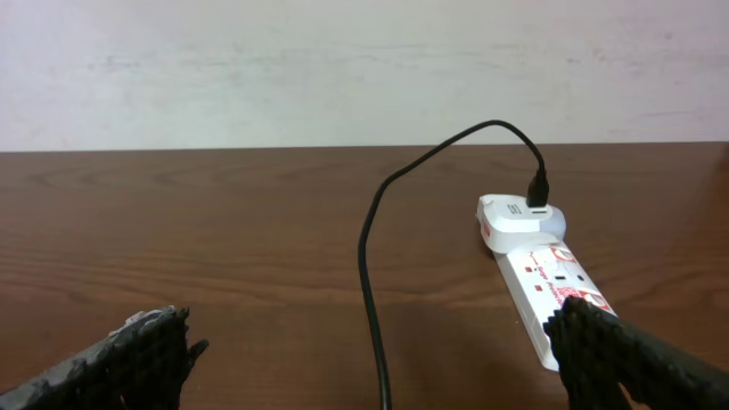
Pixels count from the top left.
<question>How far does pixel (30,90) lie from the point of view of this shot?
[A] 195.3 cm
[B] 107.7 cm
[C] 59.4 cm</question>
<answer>C</answer>
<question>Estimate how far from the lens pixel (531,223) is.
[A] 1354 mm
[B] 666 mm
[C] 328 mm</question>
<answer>C</answer>
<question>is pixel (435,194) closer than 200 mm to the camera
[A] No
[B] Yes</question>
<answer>A</answer>
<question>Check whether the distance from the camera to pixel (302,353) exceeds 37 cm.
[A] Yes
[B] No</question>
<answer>B</answer>
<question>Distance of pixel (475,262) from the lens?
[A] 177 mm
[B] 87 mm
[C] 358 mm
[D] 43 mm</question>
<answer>C</answer>
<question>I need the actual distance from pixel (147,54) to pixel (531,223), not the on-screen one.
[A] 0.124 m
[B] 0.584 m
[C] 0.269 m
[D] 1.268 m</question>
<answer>B</answer>
